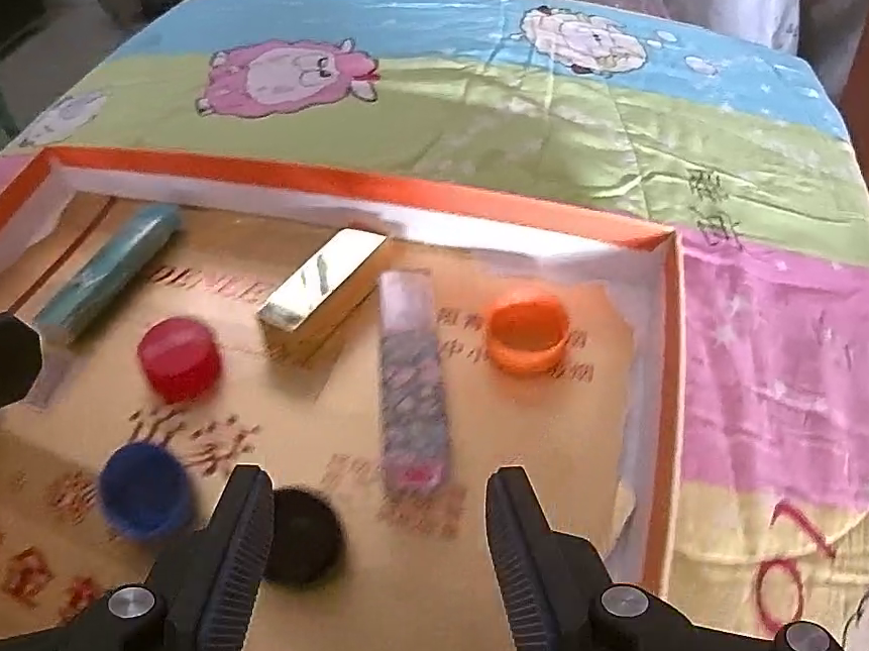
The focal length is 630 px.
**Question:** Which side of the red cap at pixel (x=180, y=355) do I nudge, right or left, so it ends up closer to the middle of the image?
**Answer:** left

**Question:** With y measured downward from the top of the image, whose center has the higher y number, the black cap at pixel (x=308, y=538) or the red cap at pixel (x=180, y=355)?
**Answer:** the black cap

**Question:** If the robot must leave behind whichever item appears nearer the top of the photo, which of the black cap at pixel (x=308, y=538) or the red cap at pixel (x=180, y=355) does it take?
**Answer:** the black cap

